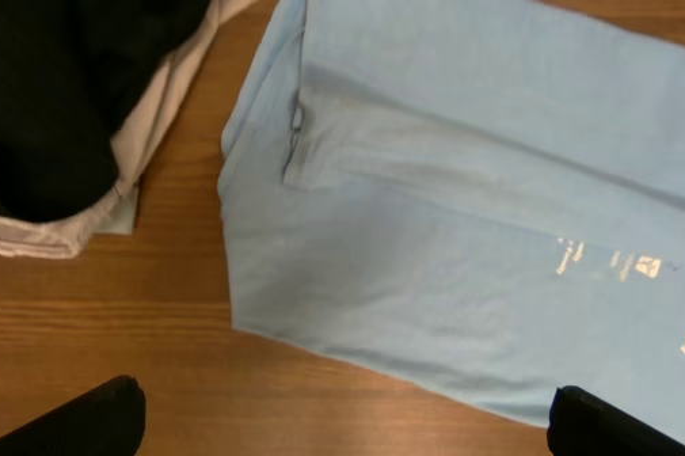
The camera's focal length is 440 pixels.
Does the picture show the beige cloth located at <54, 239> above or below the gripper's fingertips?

above

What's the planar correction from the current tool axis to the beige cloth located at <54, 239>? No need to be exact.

left 0.16 m / down 0.03 m

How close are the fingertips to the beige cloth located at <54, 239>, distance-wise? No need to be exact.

approx 0.21 m

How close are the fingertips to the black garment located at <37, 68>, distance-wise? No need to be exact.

approx 0.20 m

